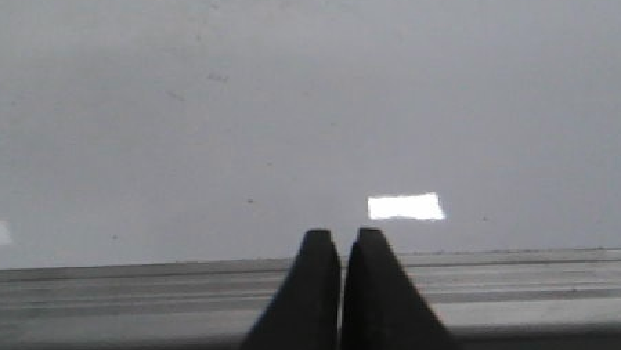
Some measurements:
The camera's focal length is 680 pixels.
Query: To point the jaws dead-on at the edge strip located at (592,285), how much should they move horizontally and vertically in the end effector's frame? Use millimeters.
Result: right 65, down 38
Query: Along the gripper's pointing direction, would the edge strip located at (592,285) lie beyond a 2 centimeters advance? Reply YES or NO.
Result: YES
